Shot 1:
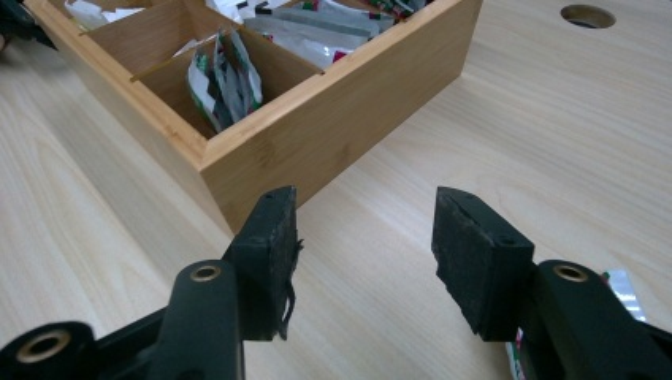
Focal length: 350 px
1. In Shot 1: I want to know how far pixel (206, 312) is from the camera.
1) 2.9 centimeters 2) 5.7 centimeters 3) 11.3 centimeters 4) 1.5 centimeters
2
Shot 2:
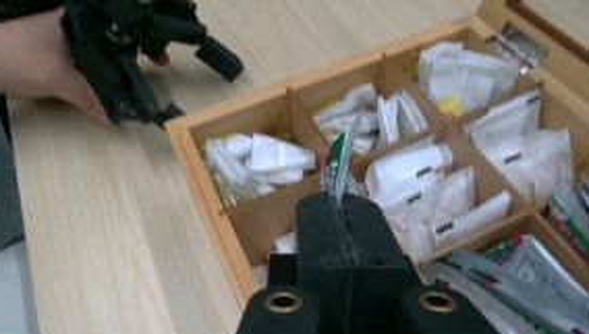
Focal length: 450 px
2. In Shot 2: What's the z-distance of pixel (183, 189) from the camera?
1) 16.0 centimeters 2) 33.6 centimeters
2
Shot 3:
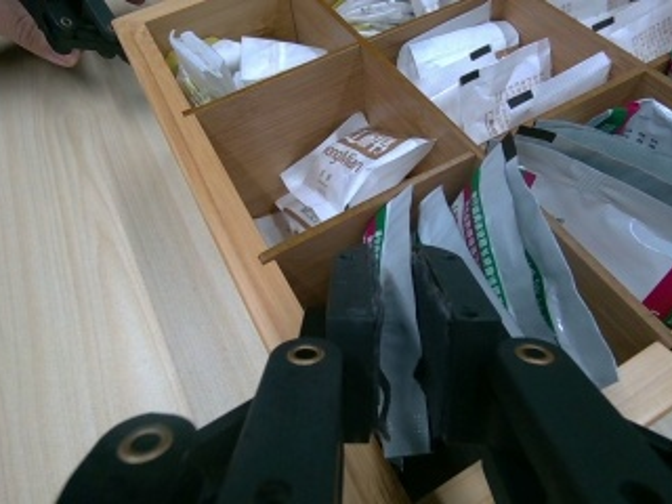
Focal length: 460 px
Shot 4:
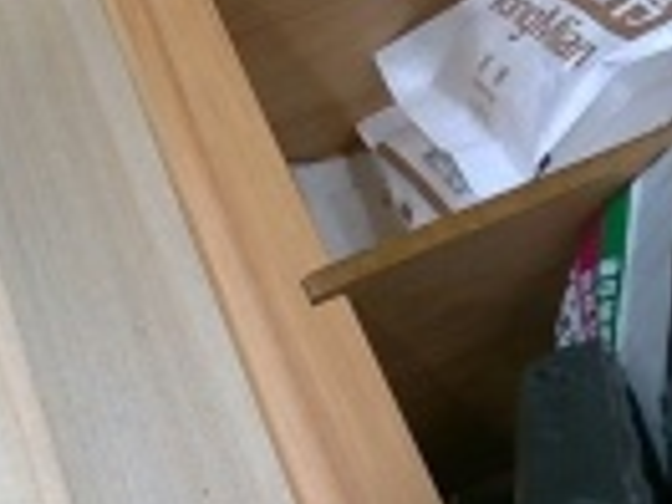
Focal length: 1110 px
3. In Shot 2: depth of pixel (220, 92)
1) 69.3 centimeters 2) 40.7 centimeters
2
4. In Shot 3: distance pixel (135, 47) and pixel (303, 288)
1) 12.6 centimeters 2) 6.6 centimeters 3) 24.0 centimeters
1
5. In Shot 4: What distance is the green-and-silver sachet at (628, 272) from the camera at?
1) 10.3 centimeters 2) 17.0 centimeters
1
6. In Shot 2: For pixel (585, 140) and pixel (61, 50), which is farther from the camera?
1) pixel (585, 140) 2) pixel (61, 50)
2
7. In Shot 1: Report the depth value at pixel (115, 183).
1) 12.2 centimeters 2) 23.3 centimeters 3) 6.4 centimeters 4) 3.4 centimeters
2
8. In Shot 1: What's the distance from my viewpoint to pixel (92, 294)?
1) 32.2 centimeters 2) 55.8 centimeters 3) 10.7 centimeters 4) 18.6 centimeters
4
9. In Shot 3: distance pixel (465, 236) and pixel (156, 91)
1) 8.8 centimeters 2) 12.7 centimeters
2
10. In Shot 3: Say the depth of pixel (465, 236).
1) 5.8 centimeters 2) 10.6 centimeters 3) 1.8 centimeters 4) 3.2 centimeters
2
